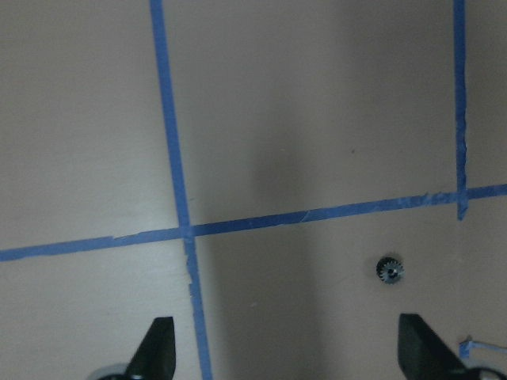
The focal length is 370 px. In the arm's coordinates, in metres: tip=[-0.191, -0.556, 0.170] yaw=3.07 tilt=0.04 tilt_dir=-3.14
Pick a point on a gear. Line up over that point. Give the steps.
Gear: at (390, 269)
Spot straight below the gripper: (263, 235)
Gap right in the image ≈ 0.113 m
Gap up in the image ≈ -0.034 m
Image right, in the arm's axes = (cos(yaw), sin(yaw)) = (cos(3.07), sin(3.07)) = (-0.997, 0.072)
Image up, in the arm's axes = (-sin(yaw), cos(yaw)) = (-0.072, -0.997)
Move = gap right * image right + gap up * image up = 0.113 * (-0.997, 0.072) + (-0.034) * (-0.072, -0.997) = (-0.110, 0.042) m
New position = tip + move = (-0.191, -0.556) + (-0.110, 0.042) = (-0.301, -0.514) m
Distance to move = sqrt((-0.110)^2 + 0.042^2) = 0.118 m
Lined up before moving (within 0.02 m)? 0.118 >= 0.02, so no
